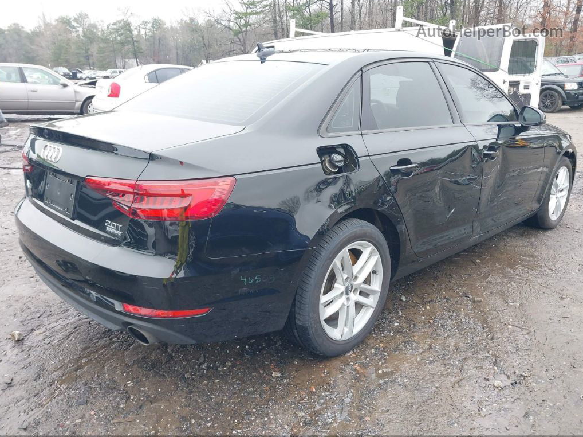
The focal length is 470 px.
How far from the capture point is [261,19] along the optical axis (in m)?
36.9

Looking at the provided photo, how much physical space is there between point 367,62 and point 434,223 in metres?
1.08

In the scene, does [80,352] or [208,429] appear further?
[80,352]

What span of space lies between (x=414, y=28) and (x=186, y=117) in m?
7.99

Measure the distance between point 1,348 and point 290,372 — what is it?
1649 mm

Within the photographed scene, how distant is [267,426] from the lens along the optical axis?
2.08 meters

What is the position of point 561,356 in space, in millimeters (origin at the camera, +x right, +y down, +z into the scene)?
(1518, 775, 2619)

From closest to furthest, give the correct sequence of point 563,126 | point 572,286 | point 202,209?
1. point 202,209
2. point 572,286
3. point 563,126

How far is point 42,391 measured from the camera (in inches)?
89.9

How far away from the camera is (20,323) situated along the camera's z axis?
2.88 meters

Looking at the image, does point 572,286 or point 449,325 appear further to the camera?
point 572,286

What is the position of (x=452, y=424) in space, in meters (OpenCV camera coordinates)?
(0.73, 0.93, 2.11)

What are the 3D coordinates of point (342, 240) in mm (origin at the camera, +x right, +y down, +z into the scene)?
(258, 108, 2342)

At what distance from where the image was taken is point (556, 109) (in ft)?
53.9

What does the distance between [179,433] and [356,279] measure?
117cm

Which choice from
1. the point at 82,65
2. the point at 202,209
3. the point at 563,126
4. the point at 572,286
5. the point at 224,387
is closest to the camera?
the point at 202,209

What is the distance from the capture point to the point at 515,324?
9.64ft

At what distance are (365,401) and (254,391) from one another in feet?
1.78

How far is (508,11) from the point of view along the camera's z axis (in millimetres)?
36541

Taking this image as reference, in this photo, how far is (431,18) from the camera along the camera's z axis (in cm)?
3262

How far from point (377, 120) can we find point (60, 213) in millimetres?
1738

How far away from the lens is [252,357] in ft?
8.47
